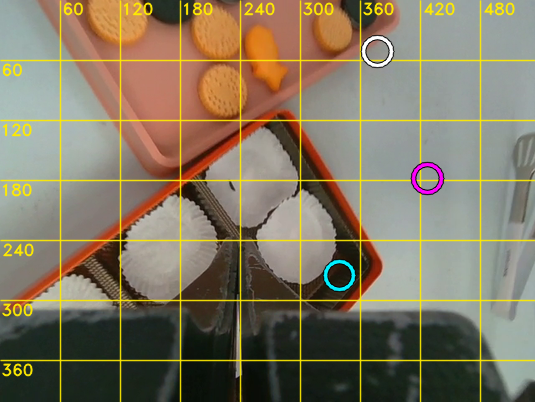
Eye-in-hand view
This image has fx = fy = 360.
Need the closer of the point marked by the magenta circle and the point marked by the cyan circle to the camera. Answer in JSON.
{"value": "point marked by the cyan circle"}

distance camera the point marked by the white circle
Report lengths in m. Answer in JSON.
{"value_m": 0.466}

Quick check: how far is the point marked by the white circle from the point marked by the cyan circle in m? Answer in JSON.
{"value_m": 0.286}

